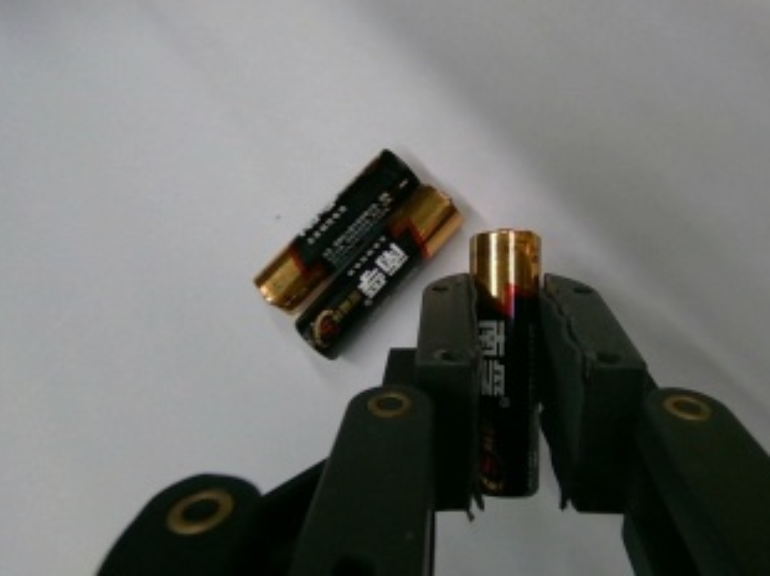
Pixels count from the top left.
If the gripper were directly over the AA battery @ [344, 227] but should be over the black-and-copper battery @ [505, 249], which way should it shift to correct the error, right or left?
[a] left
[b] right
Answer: [b] right
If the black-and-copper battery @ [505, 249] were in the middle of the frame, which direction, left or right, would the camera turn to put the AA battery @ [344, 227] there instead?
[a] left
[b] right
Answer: [a] left
